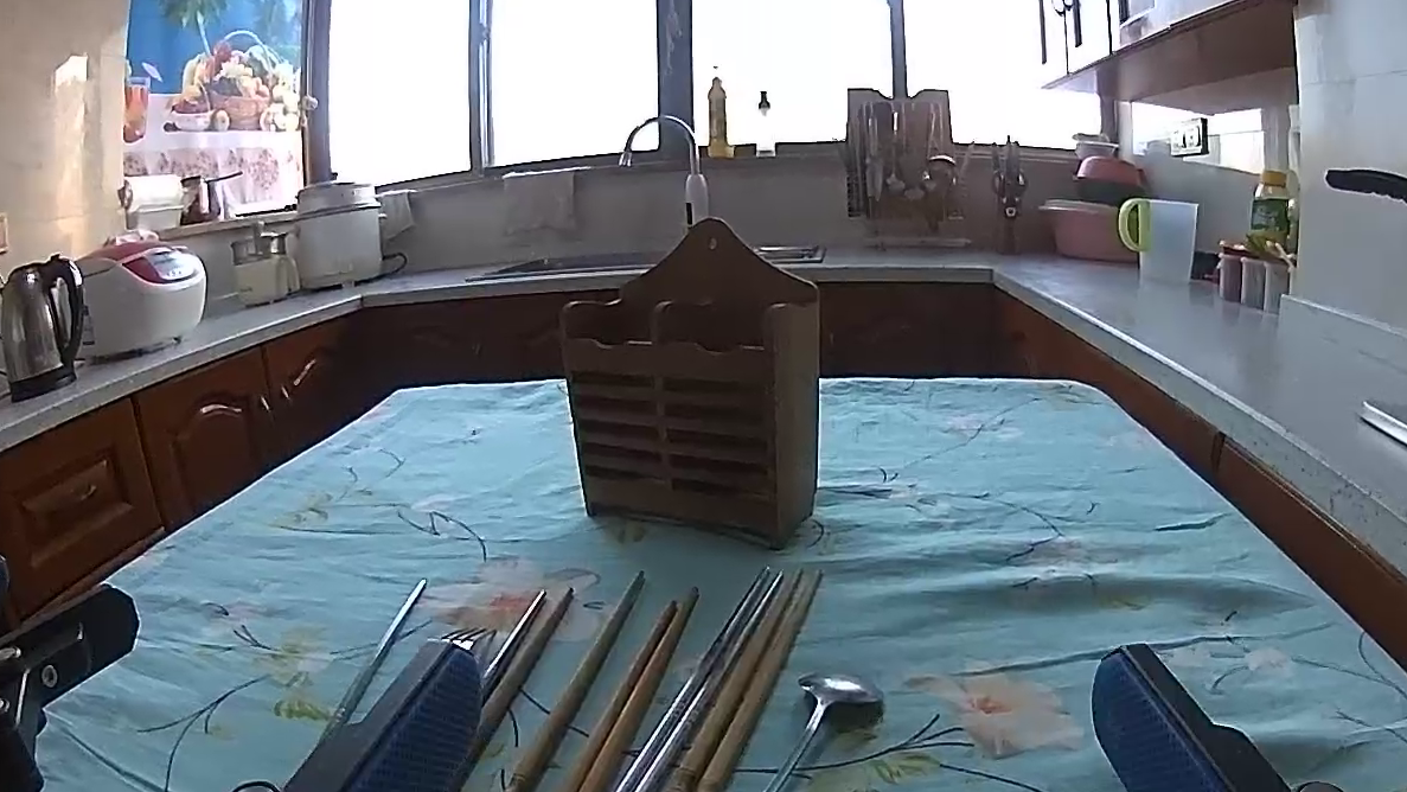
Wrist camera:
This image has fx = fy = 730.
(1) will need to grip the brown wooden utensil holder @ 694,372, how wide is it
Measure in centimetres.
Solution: I'd say 15.7 cm.
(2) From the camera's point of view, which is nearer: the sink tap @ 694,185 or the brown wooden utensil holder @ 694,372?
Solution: That would be the brown wooden utensil holder.
